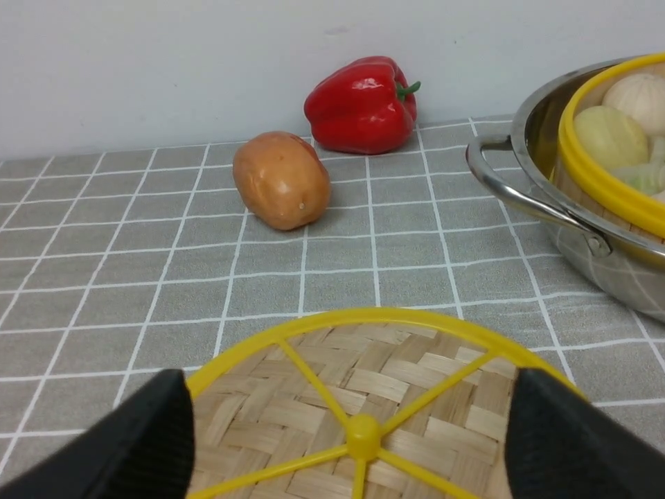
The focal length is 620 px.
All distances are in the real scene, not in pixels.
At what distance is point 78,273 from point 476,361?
0.877ft

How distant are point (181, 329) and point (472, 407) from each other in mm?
174

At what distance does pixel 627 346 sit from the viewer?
0.32 meters

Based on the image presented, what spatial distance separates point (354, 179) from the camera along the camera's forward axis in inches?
18.99

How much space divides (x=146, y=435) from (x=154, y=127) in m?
0.51

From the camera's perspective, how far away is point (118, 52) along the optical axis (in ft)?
1.71

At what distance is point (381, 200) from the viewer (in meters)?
0.46

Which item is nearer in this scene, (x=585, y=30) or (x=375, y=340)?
(x=375, y=340)

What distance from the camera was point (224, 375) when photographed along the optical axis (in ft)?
1.00

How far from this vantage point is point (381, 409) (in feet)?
0.91

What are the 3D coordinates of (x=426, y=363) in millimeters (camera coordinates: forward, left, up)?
(298, -45, -55)

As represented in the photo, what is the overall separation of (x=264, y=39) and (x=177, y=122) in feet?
0.36

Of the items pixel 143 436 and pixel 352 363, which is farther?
pixel 352 363

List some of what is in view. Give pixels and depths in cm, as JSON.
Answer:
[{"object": "lid", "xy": [369, 394], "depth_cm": 28.5}]

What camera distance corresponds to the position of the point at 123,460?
8.5 centimetres

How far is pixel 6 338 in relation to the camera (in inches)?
14.57

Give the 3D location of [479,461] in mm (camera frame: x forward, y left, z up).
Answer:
(253, -60, -86)

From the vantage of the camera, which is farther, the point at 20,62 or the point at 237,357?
the point at 20,62
